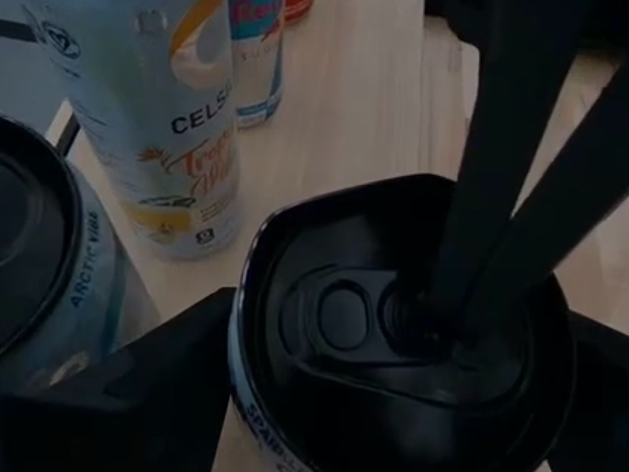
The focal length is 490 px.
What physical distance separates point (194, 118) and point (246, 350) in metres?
0.099

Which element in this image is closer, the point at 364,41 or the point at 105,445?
the point at 105,445

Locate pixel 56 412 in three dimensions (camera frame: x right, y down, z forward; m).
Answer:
(-0.023, 0.015, 0.044)

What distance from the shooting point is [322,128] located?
293 mm

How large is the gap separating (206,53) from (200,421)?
0.107m

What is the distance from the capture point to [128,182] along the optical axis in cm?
18.4

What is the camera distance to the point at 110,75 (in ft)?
0.450

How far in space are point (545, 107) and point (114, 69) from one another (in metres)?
0.114

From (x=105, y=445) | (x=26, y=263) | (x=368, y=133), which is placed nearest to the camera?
(x=105, y=445)

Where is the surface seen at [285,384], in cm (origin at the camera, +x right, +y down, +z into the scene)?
(-0.5, 2.6, 8.5)

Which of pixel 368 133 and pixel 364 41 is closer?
pixel 368 133

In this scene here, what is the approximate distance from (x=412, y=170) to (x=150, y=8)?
191 mm

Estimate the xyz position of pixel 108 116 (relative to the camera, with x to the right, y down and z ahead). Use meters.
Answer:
(-0.063, -0.037, 0.152)

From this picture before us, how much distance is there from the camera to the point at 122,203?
8.01 inches

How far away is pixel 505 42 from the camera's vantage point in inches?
2.66

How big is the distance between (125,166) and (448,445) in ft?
0.468

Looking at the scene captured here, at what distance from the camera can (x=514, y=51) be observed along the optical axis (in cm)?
6.7

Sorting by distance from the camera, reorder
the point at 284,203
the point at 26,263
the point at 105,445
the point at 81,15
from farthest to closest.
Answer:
the point at 284,203
the point at 81,15
the point at 26,263
the point at 105,445

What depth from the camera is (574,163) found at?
0.212 feet

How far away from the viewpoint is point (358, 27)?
1.113ft

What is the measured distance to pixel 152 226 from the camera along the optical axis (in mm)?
210

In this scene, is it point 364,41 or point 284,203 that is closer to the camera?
point 284,203

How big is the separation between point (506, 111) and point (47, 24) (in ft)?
0.387
